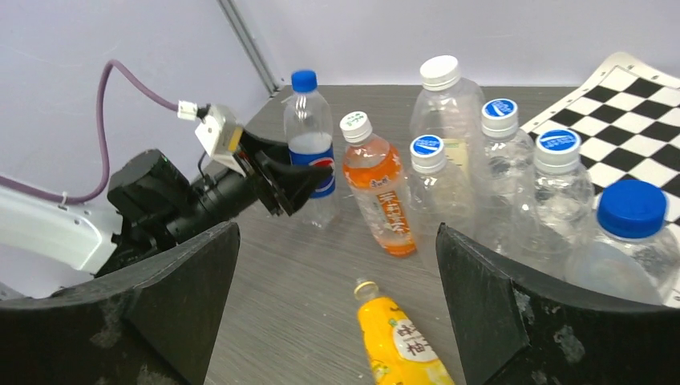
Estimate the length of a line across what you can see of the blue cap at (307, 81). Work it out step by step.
Physical span ~ 3.0 cm
Edges: (291, 81), (317, 81)
Apparent span = 317 - 291 = 26 px
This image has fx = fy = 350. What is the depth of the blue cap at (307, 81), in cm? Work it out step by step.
Depth = focal length * physical span / apparent span = 350 * 3.0 / 26 = 40.4 cm
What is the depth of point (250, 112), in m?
1.023
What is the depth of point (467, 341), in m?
0.112
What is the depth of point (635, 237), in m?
0.191
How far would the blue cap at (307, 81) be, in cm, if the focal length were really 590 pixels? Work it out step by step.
Depth = focal length * physical span / apparent span = 590 * 3.0 / 26 = 68.1 cm
